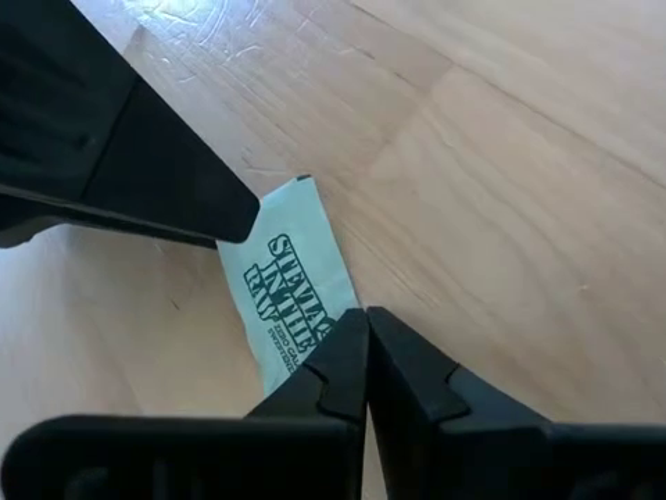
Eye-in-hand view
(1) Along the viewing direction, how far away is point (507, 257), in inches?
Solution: 3.3
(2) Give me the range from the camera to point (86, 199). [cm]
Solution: 8.9
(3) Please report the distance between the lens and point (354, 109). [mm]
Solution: 113
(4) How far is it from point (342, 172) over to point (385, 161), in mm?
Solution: 11
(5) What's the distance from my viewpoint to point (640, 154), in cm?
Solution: 8.4
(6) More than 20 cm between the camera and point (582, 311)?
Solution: Nope
